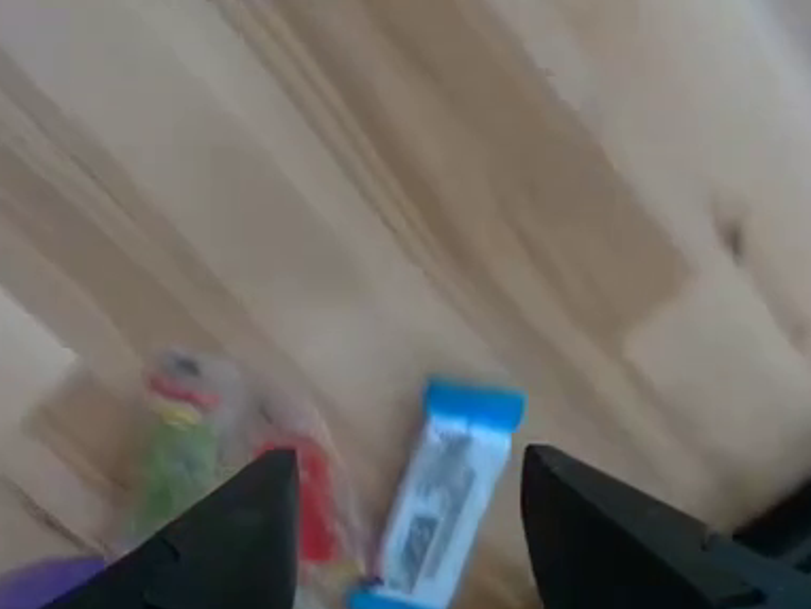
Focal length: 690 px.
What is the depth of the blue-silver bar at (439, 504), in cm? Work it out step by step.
Real size ≈ 3.0 cm
Edge pixels: (400, 490), (481, 520)
Apparent size = √((481 - 400)² + (520 - 490)²) = 86 px
Distance from the camera = focal length × real size / apparent size = 690 × 3.0 / 86 = 24.1 cm
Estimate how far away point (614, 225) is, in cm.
21.6
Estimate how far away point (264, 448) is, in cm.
23.3
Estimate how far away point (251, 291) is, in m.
0.218
